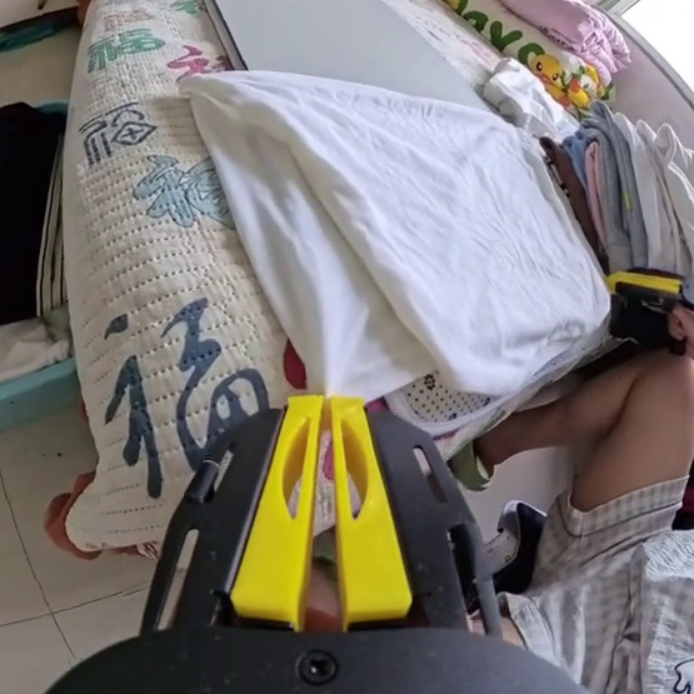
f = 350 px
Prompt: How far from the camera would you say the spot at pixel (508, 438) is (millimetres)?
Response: 709 mm or so.

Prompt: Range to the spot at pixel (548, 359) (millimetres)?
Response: Estimated at 343 mm.

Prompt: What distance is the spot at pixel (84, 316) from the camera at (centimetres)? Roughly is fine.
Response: Looks like 19 cm.

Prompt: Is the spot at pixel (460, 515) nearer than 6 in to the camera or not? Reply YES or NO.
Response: YES

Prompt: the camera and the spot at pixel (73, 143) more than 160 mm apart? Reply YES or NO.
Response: YES

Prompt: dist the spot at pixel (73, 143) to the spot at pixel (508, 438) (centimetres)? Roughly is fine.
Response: Around 86 cm.

